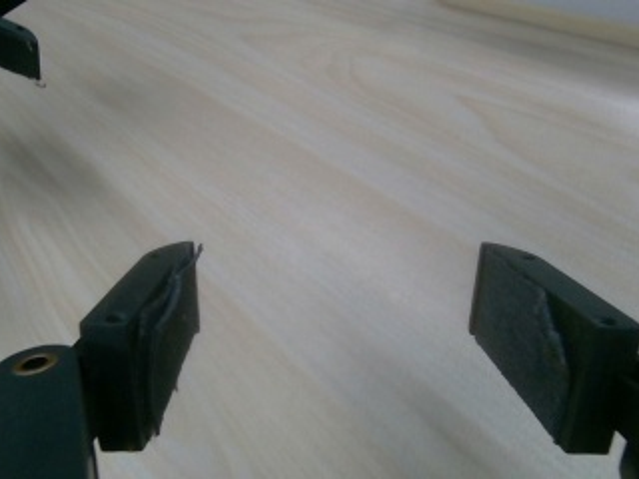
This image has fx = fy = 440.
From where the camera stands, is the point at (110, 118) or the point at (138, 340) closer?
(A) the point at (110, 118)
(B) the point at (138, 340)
(B) the point at (138, 340)
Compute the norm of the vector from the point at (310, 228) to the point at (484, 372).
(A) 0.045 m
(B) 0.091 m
(B) 0.091 m
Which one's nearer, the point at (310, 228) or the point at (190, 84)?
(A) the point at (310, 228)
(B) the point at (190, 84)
(A) the point at (310, 228)
